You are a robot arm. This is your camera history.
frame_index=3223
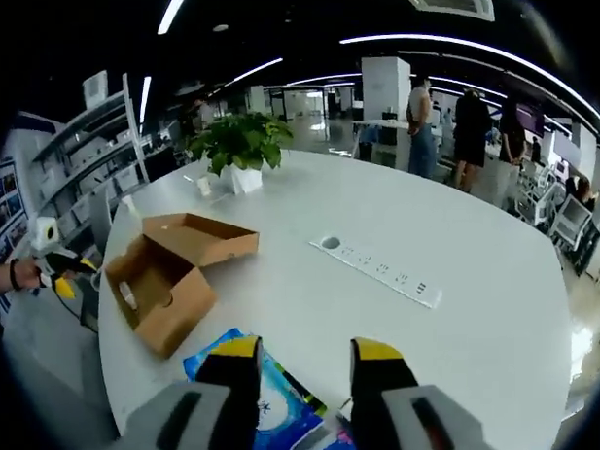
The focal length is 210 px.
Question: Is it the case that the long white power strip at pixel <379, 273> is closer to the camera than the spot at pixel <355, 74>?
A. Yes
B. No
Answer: A

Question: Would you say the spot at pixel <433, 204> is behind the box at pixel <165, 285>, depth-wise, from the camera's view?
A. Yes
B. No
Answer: A

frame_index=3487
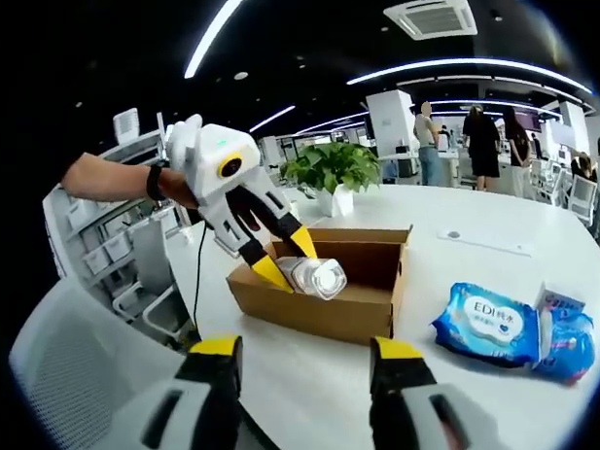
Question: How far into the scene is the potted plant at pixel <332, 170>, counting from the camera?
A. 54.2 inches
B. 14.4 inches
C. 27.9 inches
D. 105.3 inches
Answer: C

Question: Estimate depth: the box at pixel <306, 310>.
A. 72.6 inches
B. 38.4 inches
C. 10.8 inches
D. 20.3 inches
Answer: C

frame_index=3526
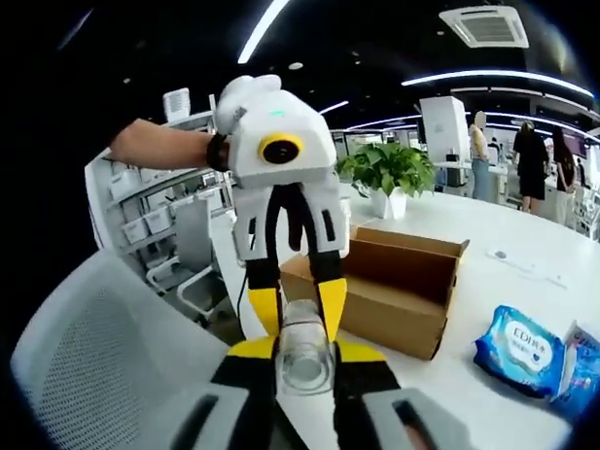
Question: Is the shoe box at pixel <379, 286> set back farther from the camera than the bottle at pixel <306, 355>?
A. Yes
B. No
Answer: A

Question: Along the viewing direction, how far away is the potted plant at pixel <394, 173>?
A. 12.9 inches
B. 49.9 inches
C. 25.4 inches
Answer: C

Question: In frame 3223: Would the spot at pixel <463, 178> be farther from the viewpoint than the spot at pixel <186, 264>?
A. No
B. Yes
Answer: B

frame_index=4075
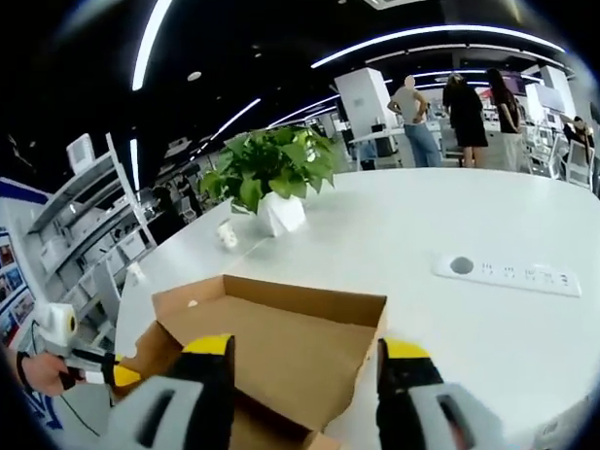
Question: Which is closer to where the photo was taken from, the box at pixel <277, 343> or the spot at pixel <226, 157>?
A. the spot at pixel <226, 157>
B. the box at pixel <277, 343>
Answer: B

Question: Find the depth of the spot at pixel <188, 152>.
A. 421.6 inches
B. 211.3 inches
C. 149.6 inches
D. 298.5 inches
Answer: B

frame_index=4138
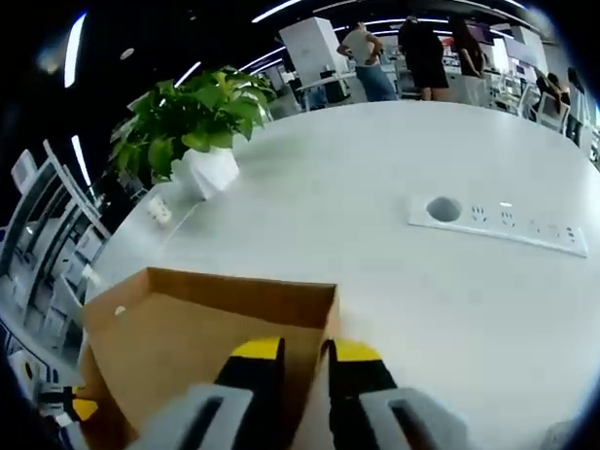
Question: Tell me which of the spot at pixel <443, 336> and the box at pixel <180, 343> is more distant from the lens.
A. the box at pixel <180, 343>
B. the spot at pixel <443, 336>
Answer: A

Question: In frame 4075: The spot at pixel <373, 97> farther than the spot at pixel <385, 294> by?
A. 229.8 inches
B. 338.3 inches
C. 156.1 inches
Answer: C

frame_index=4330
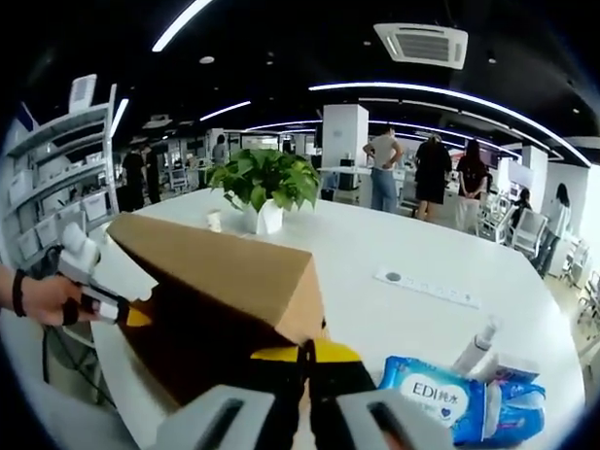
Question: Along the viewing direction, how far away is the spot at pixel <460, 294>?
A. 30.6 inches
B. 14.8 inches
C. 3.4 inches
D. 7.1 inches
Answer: B

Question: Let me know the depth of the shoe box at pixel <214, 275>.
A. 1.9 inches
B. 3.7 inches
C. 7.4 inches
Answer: B

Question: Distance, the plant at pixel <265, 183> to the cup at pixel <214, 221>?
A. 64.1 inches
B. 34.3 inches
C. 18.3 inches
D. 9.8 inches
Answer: D

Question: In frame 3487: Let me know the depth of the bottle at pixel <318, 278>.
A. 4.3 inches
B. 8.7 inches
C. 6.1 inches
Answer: C

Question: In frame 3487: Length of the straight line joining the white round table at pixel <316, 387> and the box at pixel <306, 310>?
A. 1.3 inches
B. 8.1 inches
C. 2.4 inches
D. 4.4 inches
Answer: D

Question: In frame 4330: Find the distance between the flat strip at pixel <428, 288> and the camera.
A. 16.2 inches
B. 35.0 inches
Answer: A

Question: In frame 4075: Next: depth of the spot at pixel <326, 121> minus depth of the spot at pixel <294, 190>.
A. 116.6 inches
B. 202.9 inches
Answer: B

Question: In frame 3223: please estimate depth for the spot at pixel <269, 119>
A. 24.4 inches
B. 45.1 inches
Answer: A

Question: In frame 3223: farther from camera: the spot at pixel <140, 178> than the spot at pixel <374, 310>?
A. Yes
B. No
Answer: A

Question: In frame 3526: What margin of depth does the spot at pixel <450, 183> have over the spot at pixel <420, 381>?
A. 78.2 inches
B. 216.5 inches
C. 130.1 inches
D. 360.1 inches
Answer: C

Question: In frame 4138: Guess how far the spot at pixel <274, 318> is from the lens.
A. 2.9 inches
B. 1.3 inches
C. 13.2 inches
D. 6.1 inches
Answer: D

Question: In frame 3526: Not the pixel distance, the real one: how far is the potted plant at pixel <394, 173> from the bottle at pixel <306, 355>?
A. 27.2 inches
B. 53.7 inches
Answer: A

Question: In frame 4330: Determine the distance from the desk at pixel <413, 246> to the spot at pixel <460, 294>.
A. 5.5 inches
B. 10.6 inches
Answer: B

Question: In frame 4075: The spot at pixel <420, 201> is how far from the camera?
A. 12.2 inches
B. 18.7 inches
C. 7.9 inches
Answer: B

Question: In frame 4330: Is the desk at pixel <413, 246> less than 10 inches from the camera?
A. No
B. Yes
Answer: A

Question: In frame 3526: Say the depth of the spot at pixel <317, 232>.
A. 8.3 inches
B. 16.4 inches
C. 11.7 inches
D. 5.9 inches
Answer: D

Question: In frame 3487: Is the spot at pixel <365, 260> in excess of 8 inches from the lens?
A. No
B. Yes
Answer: B

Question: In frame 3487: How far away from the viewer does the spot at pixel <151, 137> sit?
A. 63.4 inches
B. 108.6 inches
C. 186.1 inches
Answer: A

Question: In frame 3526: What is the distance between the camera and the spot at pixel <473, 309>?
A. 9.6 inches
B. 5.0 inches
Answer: A

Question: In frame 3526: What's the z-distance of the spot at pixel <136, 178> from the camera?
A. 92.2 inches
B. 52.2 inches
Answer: A

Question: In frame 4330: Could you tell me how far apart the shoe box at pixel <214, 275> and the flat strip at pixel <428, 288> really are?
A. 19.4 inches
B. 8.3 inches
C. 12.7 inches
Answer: A

